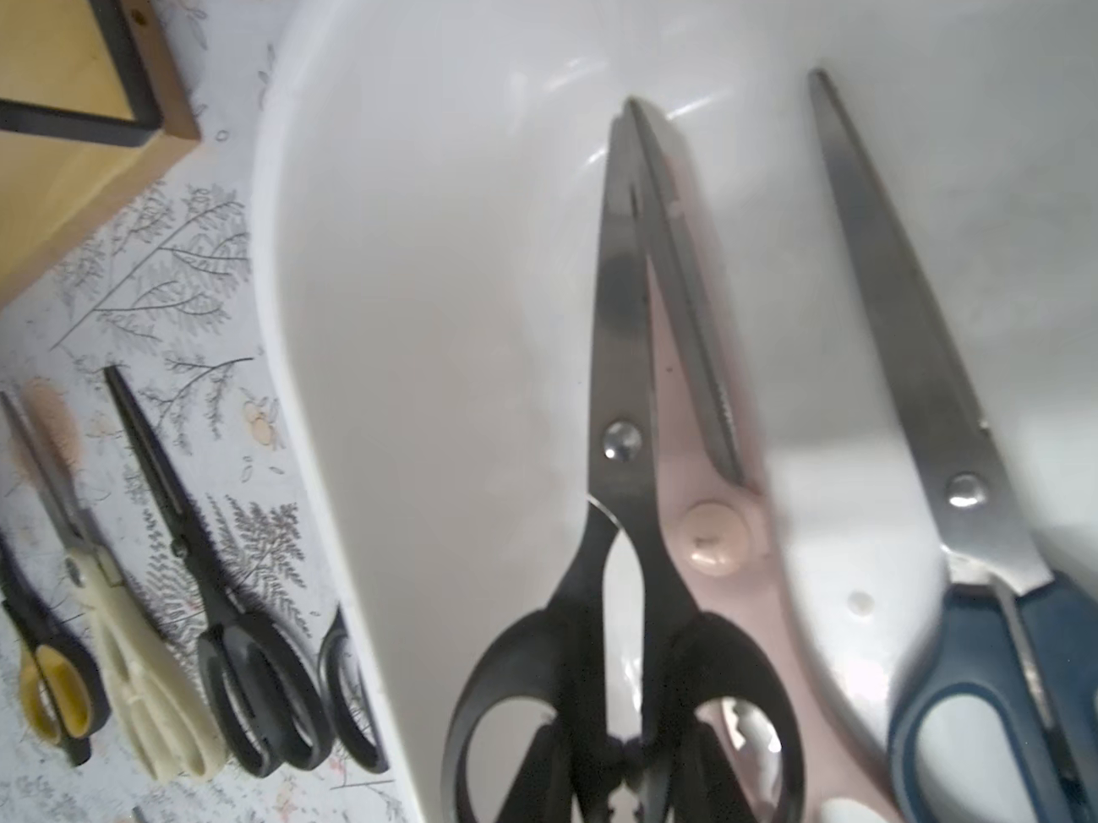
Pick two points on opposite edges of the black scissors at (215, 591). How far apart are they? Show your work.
Real size ≈ 17.4 cm
Opposite edges: (113, 367), (295, 767)
Size in the image = sqrt((295 - 113)^2 + (767 - 367)^2) = 439 px
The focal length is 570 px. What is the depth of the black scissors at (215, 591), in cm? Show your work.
Depth = focal length * real size / size in the image = 570 * 17.4 / 439 = 22.6 cm
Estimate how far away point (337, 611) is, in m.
0.211
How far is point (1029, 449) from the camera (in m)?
0.110
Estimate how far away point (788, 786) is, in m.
0.092
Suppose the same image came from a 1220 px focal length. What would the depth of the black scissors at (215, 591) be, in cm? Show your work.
Depth = focal length * real size / size in the image = 1220 * 17.4 / 439 = 48.4 cm
